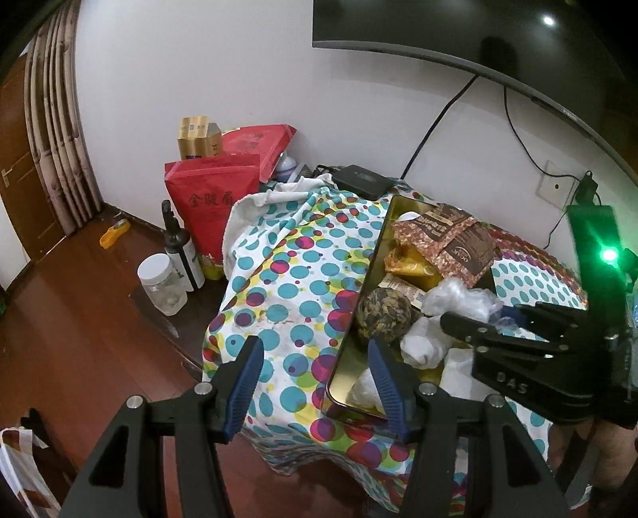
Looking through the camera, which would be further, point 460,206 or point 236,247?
point 460,206

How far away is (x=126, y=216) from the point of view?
4.713 feet

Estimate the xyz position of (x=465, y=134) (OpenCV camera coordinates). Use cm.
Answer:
(30.4, -28.4, 36.5)

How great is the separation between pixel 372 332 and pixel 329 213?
0.262 m

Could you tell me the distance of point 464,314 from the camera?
0.548 ft

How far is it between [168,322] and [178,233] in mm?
175

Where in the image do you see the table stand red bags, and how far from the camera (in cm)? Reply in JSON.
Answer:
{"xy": [211, 199], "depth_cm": 37.9}

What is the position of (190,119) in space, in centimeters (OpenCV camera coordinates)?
(-24.6, -30.7, 36.6)

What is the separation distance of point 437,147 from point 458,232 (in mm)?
302

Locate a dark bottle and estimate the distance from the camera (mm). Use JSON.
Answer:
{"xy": [180, 255], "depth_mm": 395}

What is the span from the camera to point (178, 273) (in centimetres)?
42.2

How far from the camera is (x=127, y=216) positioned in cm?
142.0

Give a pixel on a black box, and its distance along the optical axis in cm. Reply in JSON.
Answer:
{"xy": [363, 181], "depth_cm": 47.0}

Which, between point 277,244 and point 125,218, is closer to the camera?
point 277,244

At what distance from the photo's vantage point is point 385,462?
0.158 m

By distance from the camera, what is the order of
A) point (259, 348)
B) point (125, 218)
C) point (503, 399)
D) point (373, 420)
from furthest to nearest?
point (125, 218) > point (373, 420) > point (259, 348) > point (503, 399)

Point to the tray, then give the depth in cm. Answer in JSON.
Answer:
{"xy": [351, 375], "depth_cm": 21.7}

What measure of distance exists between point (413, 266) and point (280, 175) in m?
0.419

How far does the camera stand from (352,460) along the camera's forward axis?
0.552 ft

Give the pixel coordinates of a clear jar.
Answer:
(162,283)

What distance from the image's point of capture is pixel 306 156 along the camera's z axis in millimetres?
573

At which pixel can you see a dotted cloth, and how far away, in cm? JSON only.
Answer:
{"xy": [287, 279], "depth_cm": 30.3}

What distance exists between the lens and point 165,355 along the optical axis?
0.811 metres
